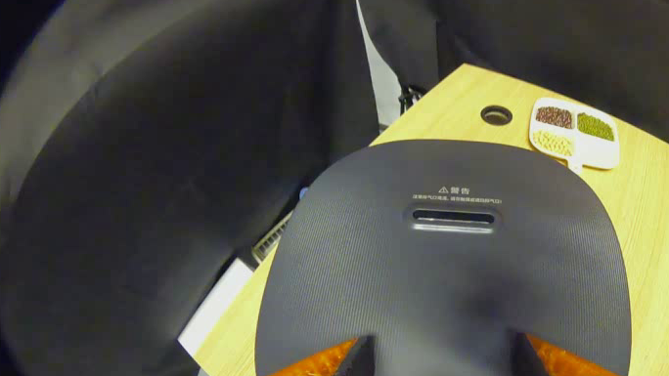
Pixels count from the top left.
### I want to know how far the point at (354,204) is from the camera.
[A] 6.9 cm
[B] 10.1 cm
[C] 14.9 cm
[D] 21.8 cm
D

### For the point at (255,153) and the point at (465,281), whose distance to the camera is larger?
[A] the point at (465,281)
[B] the point at (255,153)
B

### I want to know how far the point at (560,263) is from the camera.
[A] 7.7 cm
[B] 27.5 cm
[C] 14.5 cm
[D] 52.0 cm
C

### Checking: how far is the point at (450,227) from my camera right now?
[A] 9.6 cm
[B] 18.5 cm
[C] 5.0 cm
B

### How far is the point at (274,338) from where the picture was taken?
[A] 8.5 cm
[B] 17.3 cm
[C] 35.5 cm
B

### How much distance separates the camera from the point at (419,278)?
[A] 11.5 cm
[B] 17.2 cm
[C] 25.5 cm
B

### Based on this photo, what's the distance between the point at (274,338) and the point at (465,281)?
[A] 12.5 cm
[B] 24.8 cm
[C] 96.5 cm
[D] 48.9 cm
A

